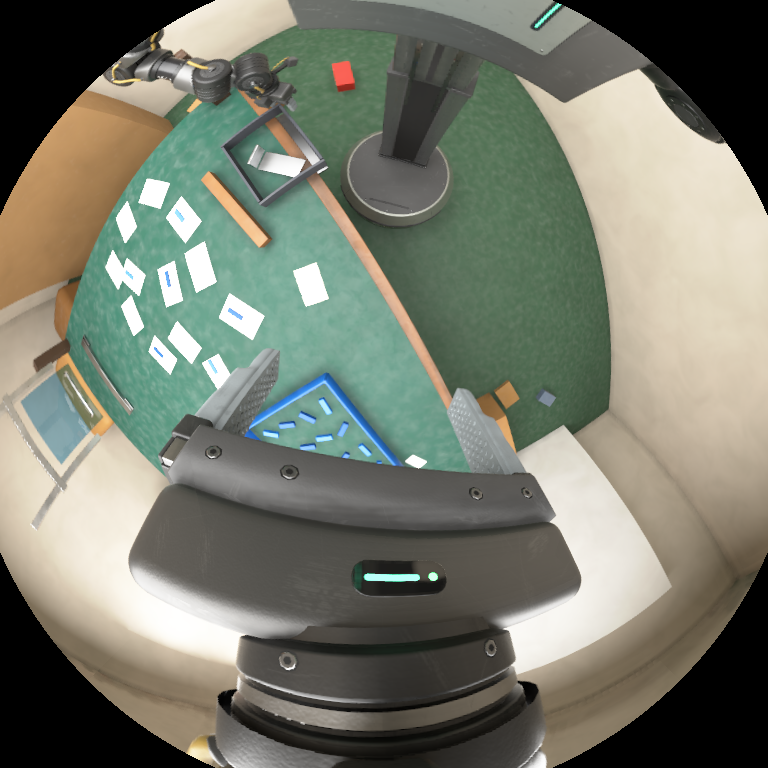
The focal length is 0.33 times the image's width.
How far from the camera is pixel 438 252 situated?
4.272ft

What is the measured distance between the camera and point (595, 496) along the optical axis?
1.377m

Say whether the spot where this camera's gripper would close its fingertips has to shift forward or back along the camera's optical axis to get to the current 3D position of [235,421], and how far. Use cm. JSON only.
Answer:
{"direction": "back", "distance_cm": 6.5}

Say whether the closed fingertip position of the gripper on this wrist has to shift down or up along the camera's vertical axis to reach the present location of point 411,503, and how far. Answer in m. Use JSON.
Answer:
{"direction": "down", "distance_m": 0.030}

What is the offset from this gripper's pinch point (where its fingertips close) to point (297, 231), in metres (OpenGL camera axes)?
(-0.224, 0.411, -0.417)

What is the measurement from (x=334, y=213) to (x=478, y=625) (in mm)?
734

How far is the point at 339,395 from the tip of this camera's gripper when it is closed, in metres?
0.640

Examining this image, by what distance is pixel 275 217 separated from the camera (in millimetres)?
541

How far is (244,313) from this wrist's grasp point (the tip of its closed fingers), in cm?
69.2

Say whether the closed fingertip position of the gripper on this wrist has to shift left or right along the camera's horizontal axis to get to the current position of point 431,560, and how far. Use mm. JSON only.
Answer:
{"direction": "right", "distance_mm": 19}

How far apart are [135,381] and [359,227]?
137.8 centimetres

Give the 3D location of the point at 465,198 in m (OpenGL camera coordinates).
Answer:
(0.472, 1.073, -1.135)

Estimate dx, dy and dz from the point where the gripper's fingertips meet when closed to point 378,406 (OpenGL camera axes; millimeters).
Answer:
(-10, -77, -709)

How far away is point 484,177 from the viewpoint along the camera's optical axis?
1059 mm

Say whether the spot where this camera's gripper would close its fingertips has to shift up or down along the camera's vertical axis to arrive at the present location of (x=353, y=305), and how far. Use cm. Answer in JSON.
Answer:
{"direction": "up", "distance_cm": 22.1}

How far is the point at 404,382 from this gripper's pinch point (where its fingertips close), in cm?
67.3

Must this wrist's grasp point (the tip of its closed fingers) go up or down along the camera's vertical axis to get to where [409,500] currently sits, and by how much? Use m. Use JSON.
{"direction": "down", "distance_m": 0.029}

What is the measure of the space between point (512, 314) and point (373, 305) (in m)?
1.234

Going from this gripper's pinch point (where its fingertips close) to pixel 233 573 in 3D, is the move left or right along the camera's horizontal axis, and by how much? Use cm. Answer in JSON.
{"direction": "left", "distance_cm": 1.7}

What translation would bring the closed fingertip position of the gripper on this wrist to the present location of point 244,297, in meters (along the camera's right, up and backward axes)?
(-0.406, 0.257, -0.492)
